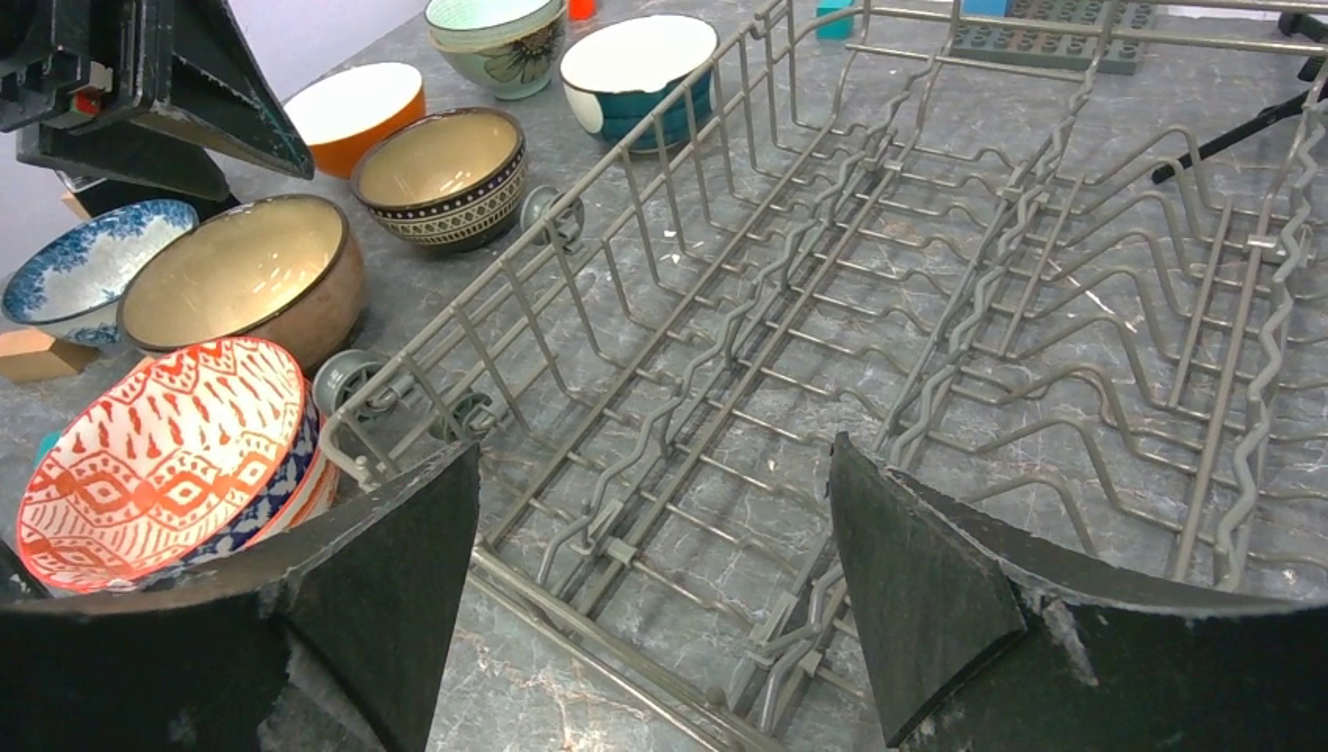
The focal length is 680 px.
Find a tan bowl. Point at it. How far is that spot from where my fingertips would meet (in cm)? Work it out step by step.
Where the fingertips would meet: pixel (653, 454), depth: about 15.0 cm
Tan bowl: pixel (260, 274), depth: about 42.4 cm
Ahead = object depth - fingertip depth = 42.4 - 15.0 = 27.4 cm
Right of the fingertips: about -25.1 cm
Down from the fingertips: about -8.2 cm
Straight-line distance = sqrt(ahead^2 + right^2 + down^2) = sqrt(27.4^2 + (-25.1)^2 + (-8.2)^2) = 38.1 cm
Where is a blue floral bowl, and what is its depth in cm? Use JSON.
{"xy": [66, 289], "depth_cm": 44.9}
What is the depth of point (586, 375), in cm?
36.3
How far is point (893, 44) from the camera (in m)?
0.537
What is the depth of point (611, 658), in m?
0.265
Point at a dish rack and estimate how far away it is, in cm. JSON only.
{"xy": [952, 296], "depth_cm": 34.1}
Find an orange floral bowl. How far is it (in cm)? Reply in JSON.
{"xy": [158, 466], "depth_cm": 30.9}
